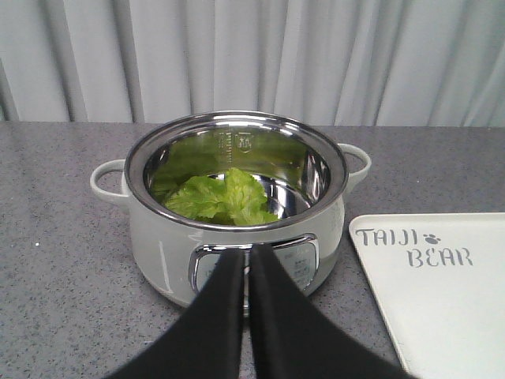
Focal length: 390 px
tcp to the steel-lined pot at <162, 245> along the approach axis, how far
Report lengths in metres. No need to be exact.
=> 0.21 m.
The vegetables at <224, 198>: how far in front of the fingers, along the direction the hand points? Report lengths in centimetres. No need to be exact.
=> 33 cm.
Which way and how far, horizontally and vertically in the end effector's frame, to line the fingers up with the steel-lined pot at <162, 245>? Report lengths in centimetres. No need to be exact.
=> 7 cm to the left / 12 cm down.
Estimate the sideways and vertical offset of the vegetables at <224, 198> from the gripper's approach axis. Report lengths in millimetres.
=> 17 mm to the left / 132 mm down.
